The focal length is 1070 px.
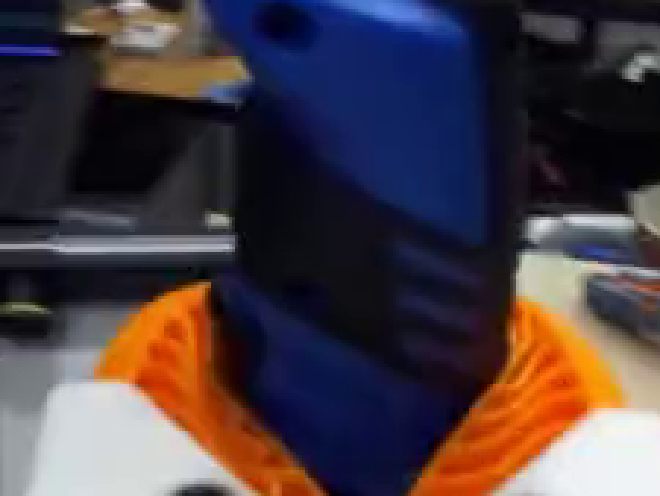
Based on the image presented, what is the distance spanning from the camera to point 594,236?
117.4cm

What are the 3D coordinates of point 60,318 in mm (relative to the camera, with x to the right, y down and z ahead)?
(-88, 23, 351)

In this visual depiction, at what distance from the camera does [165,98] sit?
4.796 ft

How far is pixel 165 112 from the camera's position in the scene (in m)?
1.474

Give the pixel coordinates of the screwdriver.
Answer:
(376, 206)

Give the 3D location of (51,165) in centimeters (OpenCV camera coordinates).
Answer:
(-27.1, -8.1, 104.7)

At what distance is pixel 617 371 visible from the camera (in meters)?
0.813

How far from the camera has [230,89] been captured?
1.495 m

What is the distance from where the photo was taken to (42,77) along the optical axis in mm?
1134

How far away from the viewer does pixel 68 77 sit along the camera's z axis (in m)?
1.136

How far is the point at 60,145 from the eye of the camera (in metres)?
1.067
